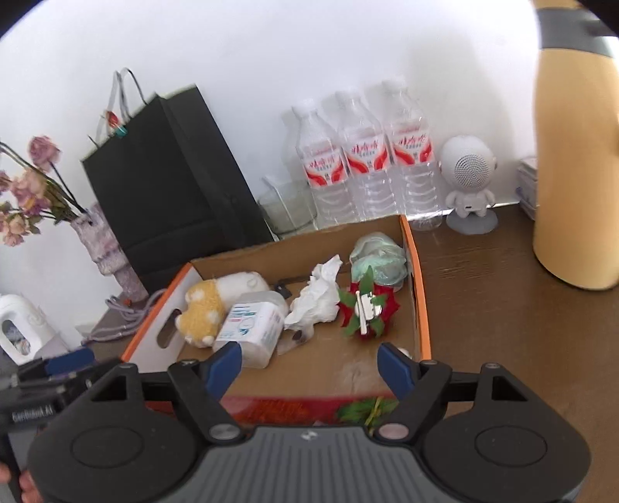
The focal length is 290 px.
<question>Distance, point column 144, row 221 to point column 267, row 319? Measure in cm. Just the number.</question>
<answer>28.9</answer>
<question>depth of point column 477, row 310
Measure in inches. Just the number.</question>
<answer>10.3</answer>
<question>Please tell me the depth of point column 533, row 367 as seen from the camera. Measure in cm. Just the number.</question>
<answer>18.8</answer>
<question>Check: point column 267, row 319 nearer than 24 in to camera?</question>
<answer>yes</answer>
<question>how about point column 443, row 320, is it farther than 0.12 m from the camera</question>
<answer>yes</answer>
